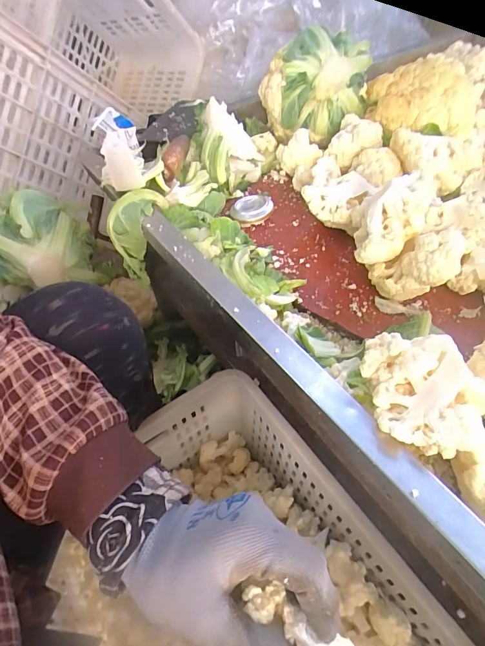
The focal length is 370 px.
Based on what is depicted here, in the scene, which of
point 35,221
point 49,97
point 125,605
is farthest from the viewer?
point 49,97

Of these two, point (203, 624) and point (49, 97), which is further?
point (49, 97)

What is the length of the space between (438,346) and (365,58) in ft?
1.563

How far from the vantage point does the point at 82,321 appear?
35.1 centimetres

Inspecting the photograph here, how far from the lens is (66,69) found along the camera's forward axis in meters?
0.624

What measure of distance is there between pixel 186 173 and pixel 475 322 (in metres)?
0.448

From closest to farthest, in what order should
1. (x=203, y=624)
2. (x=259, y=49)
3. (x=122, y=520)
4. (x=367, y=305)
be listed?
1. (x=203, y=624)
2. (x=122, y=520)
3. (x=367, y=305)
4. (x=259, y=49)

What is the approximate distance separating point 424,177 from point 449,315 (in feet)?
0.538

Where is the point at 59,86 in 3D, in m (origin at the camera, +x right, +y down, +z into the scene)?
(-0.329, -0.426, 0.670)

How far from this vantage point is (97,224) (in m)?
0.684

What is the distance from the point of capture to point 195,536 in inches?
8.54

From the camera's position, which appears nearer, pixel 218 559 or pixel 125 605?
pixel 218 559

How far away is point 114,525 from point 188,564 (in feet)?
0.182

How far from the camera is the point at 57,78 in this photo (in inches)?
25.47

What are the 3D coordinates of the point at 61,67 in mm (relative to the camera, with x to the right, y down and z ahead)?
(-302, -427, 622)

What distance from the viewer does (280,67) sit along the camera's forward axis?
567 mm

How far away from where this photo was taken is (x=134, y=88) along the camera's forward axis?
3.131 feet

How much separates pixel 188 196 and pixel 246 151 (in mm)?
123

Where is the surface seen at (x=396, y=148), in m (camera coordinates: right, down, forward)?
(0.214, -0.243, 0.518)

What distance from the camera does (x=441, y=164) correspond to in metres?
0.516

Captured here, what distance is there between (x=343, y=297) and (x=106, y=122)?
432 millimetres

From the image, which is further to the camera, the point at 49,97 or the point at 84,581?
the point at 49,97

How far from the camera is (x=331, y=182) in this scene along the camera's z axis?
1.595 feet
